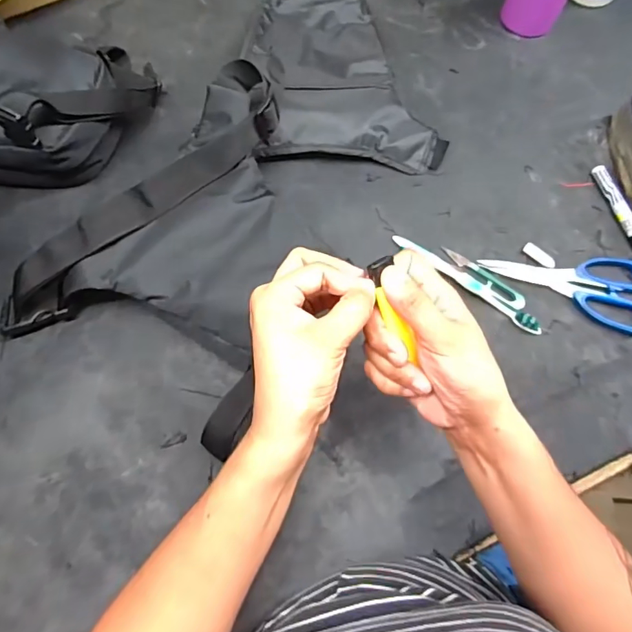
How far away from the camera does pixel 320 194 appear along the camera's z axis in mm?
525

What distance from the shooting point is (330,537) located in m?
0.431

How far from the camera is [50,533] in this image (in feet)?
1.397

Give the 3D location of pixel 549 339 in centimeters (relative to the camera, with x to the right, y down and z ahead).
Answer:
(24.5, 1.9, 48.5)

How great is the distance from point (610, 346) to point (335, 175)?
1.157 ft

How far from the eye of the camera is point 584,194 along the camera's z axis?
21.26 inches

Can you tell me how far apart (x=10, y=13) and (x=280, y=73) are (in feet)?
1.277

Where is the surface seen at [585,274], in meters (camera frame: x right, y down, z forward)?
(0.298, -0.051, 0.497)

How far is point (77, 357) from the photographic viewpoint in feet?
1.529

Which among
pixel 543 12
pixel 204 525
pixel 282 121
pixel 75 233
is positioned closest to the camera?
pixel 204 525

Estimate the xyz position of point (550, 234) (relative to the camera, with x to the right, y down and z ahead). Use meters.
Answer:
(0.273, -0.100, 0.519)

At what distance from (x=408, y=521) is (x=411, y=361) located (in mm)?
207

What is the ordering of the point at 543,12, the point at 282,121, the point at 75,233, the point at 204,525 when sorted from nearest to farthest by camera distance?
the point at 204,525 → the point at 75,233 → the point at 282,121 → the point at 543,12

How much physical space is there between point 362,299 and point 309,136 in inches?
12.59

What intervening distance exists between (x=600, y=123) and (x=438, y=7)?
11.49 inches

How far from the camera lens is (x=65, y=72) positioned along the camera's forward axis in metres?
0.449

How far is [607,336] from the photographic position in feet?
1.597

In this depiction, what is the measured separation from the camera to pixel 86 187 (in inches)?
20.52

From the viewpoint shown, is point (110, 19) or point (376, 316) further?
point (110, 19)

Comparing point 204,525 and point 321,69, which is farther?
point 321,69

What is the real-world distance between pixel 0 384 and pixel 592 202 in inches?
26.71

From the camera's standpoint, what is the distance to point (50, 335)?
477mm

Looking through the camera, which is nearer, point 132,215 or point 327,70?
point 132,215
